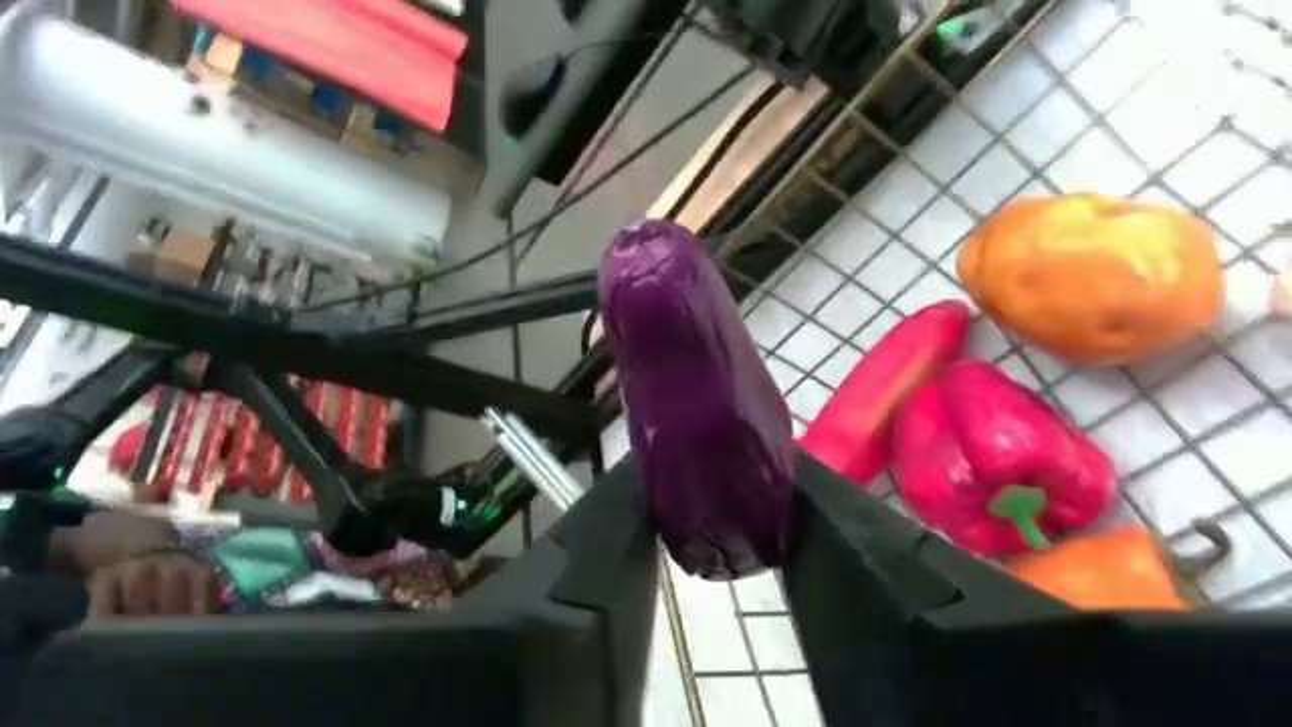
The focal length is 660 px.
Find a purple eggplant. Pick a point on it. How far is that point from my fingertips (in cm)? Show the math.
Where the fingertips would meet: at (719, 483), depth ≈ 10.9 cm
Purple eggplant: at (711, 435), depth ≈ 8.0 cm
Forward = object depth − fingertip depth = 8.0 − 10.9 = -2.9 cm
Right of the fingertips ≈ -0.4 cm
Down from the fingertips ≈ -1.1 cm
Distance = √(forward² + right² + down²) = √((-2.9)² + (-0.4)² + (-1.1)²) = 3.1 cm
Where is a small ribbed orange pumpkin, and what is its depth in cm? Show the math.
Pixel: (1093, 271)
Edge pixels: (1090, 194), (1090, 362)
Size in the image = 362 − 194 = 168 px
Actual size ≈ 5.9 cm
Distance = focal length × actual size ÷ size in the image = 660 × 5.9 ÷ 168 = 23.2 cm
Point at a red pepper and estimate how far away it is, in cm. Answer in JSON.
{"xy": [1006, 481], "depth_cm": 24.3}
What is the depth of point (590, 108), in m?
0.665
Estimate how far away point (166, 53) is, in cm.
341.7
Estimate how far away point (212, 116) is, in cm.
334.9
